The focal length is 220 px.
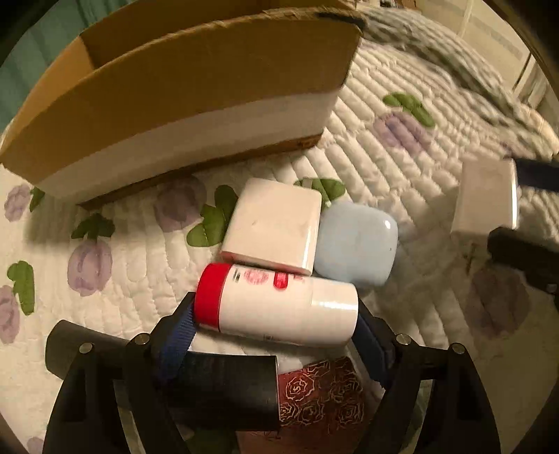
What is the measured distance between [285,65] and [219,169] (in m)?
0.091

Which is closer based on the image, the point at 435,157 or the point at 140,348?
the point at 140,348

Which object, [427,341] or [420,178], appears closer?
[427,341]

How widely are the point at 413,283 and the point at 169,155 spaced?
16.4 centimetres

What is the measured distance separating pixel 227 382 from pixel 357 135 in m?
0.184

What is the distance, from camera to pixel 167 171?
124mm

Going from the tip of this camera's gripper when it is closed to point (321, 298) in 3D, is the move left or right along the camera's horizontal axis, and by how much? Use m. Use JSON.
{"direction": "right", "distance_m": 0.023}

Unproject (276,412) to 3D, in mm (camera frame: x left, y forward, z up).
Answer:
(-2, 71, -75)

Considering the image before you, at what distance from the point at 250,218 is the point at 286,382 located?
89 mm

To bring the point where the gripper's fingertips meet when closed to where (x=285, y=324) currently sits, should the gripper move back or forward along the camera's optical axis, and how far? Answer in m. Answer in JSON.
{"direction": "back", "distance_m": 0.042}

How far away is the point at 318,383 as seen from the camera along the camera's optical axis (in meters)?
0.093

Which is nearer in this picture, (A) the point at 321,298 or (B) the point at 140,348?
(B) the point at 140,348

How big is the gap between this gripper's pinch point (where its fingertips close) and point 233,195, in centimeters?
6.9

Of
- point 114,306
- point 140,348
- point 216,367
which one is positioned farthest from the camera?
point 114,306

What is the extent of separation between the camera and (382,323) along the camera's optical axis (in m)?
0.080

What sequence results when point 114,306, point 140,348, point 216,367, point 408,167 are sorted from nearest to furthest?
point 140,348 < point 216,367 < point 114,306 < point 408,167

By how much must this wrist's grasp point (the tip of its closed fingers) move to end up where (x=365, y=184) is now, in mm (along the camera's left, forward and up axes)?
(-67, 8, 73)

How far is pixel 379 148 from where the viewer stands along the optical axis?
13.8 cm

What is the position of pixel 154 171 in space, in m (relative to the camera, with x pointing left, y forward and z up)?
(0.074, 0.118, 0.042)

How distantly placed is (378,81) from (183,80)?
7.15 inches

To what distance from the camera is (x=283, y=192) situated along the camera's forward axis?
122 mm

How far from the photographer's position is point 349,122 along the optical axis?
152 millimetres

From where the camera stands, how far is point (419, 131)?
0.126 m

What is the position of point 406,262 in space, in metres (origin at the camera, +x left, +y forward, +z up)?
(-0.084, 0.114, -0.015)

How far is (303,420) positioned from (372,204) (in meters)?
0.137

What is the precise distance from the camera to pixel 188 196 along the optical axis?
5.44 inches

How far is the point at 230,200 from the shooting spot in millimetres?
139
